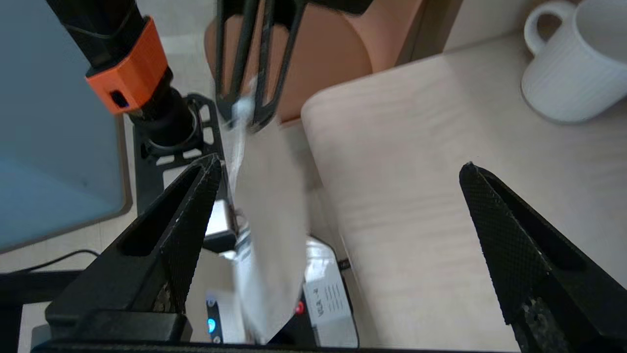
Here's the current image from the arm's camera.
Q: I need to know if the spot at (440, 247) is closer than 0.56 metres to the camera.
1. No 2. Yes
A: 2
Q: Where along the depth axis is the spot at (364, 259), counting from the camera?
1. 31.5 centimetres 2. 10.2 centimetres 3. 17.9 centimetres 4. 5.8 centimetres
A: 1
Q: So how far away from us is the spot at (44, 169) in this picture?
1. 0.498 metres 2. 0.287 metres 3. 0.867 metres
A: 3
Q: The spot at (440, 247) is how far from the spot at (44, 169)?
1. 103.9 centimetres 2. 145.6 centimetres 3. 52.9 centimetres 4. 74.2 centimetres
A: 1
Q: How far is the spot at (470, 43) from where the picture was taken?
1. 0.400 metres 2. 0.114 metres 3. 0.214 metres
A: 1
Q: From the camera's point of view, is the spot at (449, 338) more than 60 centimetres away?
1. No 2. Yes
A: 1
